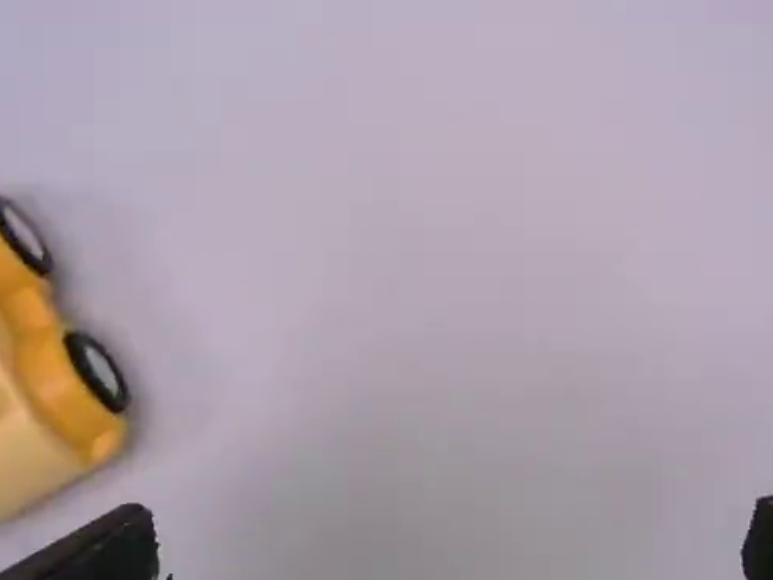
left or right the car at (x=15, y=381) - left
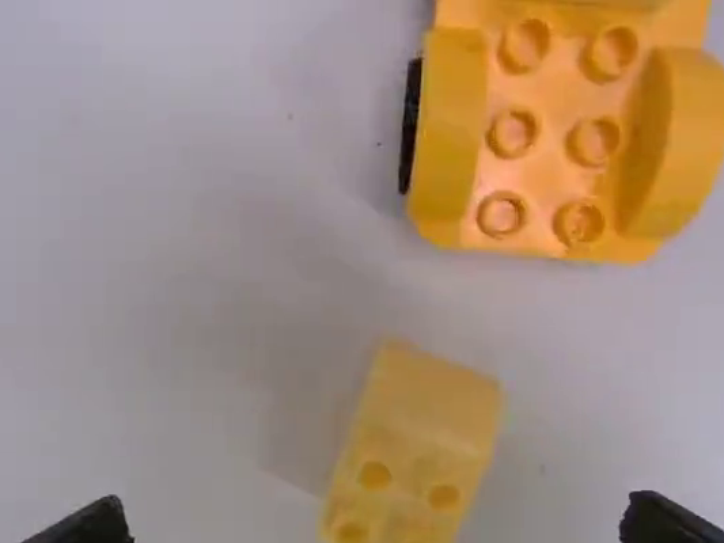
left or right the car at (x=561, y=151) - right
